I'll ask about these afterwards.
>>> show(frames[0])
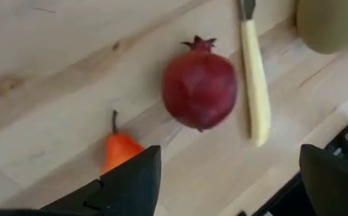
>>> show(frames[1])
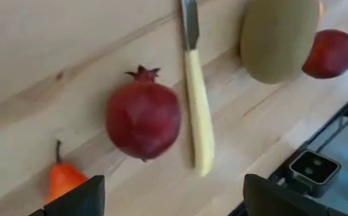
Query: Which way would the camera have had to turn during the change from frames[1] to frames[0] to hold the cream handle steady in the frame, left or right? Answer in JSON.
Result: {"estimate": "right"}
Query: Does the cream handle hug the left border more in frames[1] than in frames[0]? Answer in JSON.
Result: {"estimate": "yes"}
